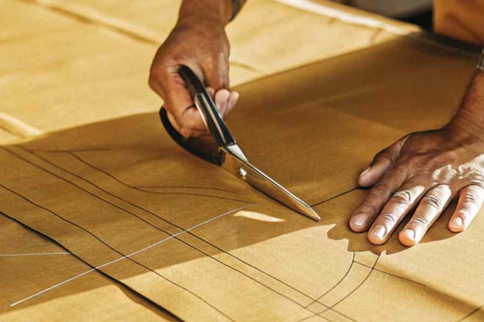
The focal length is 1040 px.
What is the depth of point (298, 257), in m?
0.896
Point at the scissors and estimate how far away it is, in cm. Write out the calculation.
Pixel: (227, 148)
Edge pixels: (179, 74), (318, 221)
Span in pixels = √((318 - 179)² + (221 - 74)²) = 202 px
Actual span ≈ 20.0 cm
Distance = focal length · actual span / span in pixels = 1040 · 20.0 / 202 = 103.0 cm
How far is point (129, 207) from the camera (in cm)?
97.8
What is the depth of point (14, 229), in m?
0.943
